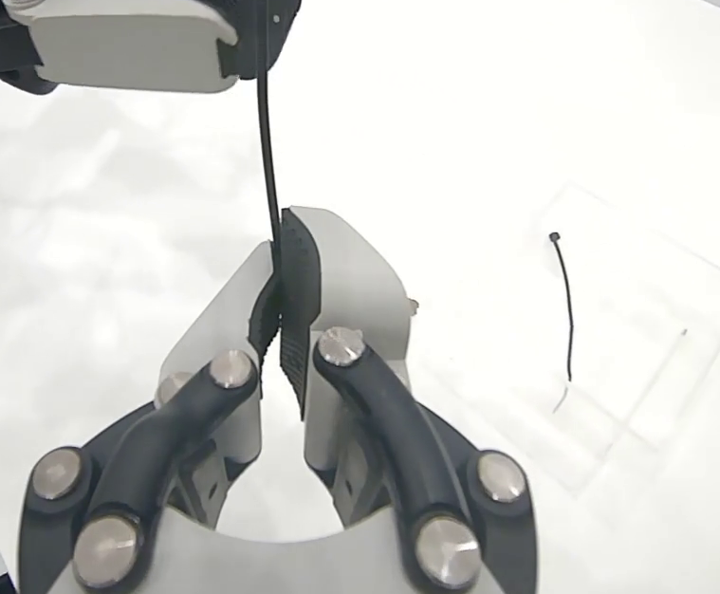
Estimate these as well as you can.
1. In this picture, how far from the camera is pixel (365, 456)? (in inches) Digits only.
3.1
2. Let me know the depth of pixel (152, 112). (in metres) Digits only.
0.320
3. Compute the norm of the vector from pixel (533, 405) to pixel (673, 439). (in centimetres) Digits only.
6.4
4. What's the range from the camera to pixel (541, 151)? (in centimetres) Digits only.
29.9
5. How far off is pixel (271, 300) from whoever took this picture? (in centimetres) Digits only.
10.2
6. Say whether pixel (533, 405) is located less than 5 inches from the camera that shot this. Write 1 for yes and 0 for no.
0
